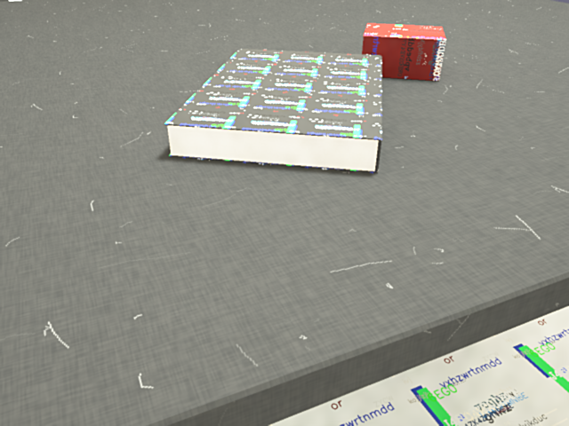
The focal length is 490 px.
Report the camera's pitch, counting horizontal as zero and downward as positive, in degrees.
32 degrees

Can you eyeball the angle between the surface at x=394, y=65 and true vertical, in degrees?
0 degrees

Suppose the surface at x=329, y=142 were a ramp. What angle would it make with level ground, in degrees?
89 degrees

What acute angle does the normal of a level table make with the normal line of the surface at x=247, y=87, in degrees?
0 degrees

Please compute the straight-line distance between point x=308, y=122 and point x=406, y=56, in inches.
10 inches

